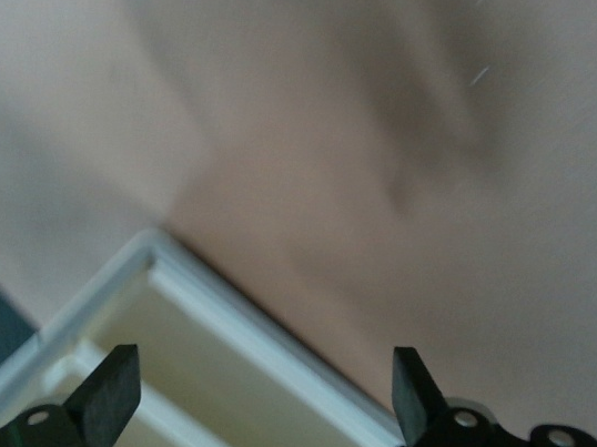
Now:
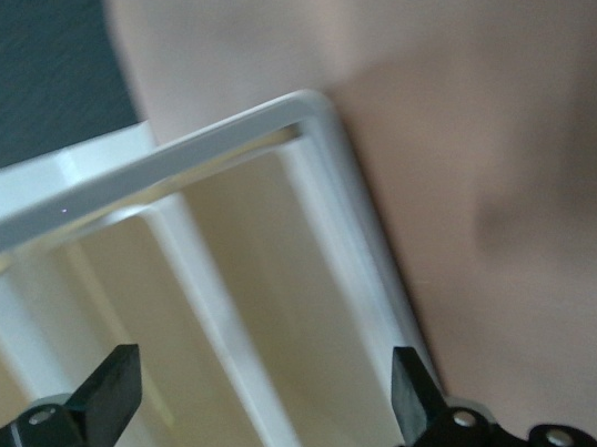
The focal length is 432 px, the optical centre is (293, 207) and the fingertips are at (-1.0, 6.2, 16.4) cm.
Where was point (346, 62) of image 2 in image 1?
[159, 201]
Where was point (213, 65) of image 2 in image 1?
[72, 247]
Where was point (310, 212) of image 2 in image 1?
[190, 311]
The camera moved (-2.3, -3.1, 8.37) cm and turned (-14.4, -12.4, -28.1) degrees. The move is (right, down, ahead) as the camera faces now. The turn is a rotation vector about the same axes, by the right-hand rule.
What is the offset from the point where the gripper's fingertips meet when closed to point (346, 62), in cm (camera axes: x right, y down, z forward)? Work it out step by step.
Match in image 1: (159, 201)
Lens distortion: small
Corrected for the turn = (159, 201) rotated by (14.4, 12.4, 28.1) degrees = (294, 54)
Parallax in x = 294 - 346 = -52 px
Pixels from centre = 294 - 293 = 1 px
Depth = (focal length · move right - pixels from centre · move ahead) / parallax = (432 · (-2.3) - 1 · 8.37) / (-52) = (-993.6 - 8.37) / (-52) = -1001.97 / (-52) = 19.3 cm
Right of the camera = (x - centre x) · depth / focal length = (346 - 293) · 19.3 / 432 = 2.4 cm
Down from the camera = (y - centre y) · depth / focal length = (62 - 207) · 19.3 / 432 = -6.5 cm
From the fingertips = (right, down, depth) - fingertips = (2.4, -6.5, 19.3) - (-1.0, 6.2, 16.4) = (3.4, -12.7, 2.9) cm
Is that point where the fingertips would close? no
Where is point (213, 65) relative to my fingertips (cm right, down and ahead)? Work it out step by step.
Match in image 1: (72, 247)
Lens distortion: small
Corrected for the turn = (72, 247) rotated by (14.4, 12.4, 28.1) degrees = (204, 60)
Parallax in x = 204 - 213 = -9 px, too small to triangulate
Estimated depth ≈ 31.2 cm
Right of the camera = (x - centre x) · depth / focal length = (213 - 293) · 31.2 / 432 = -5.8 cm
Down from the camera = (y - centre y) · depth / focal length = (65 - 207) · 31.2 / 432 = -10.3 cm
From the fingertips = (right, down, depth) - fingertips = (-5.8, -10.3, 31.2) - (-1.0, 6.2, 16.4) = (-4.8, -16.5, 14.8) cm
Is that point where the fingertips would close? no
